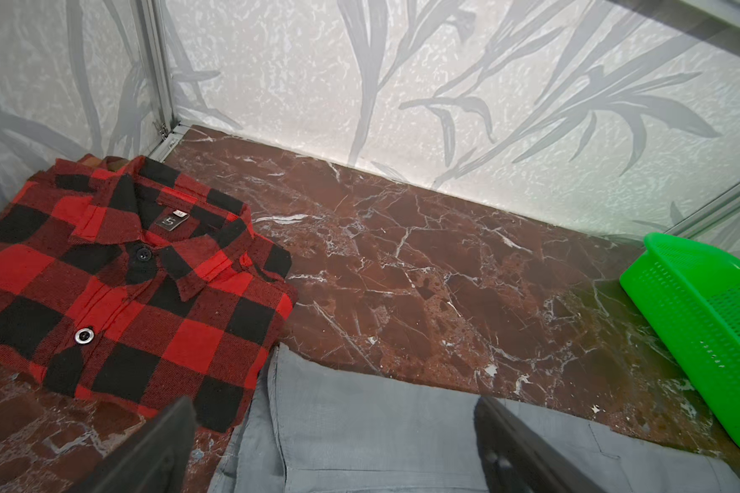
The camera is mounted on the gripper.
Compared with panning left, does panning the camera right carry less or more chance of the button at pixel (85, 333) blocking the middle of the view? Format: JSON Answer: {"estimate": "less"}
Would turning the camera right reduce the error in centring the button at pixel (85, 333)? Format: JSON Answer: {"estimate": "no"}
